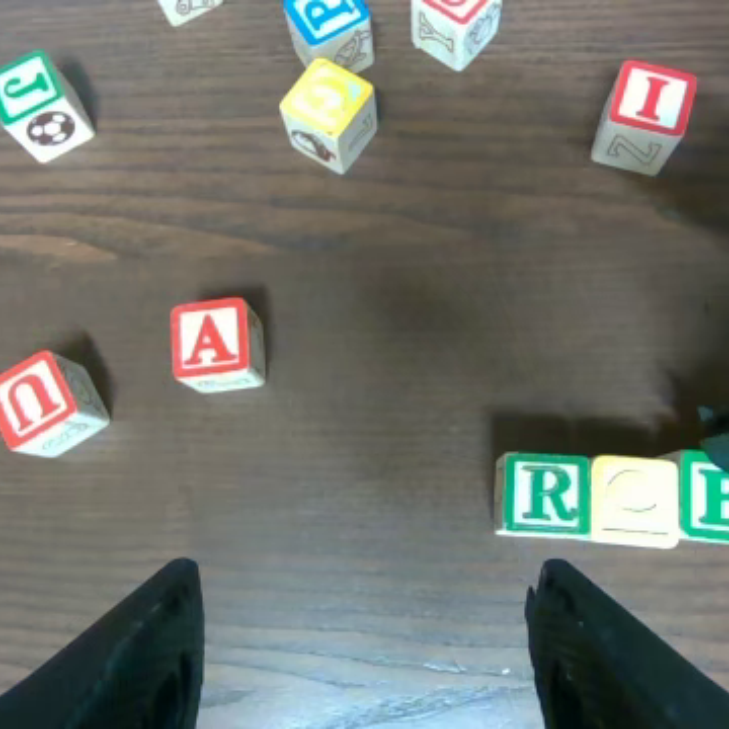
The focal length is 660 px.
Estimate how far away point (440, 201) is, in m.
0.294
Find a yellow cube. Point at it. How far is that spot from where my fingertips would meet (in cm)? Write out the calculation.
Where the fingertips would meet: pixel (354, 598), depth ≈ 9.5 cm
Yellow cube: pixel (329, 112), depth ≈ 27.3 cm
Ahead = object depth - fingertip depth = 27.3 - 9.5 = 17.8 cm
Right of the fingertips ≈ -1.2 cm
Down from the fingertips ≈ -13.9 cm
Distance = √(ahead² + right² + down²) = √(17.8² + (-1.2)² + (-13.9)²) = 22.6 cm
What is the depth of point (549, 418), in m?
0.268
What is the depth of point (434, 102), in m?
0.306
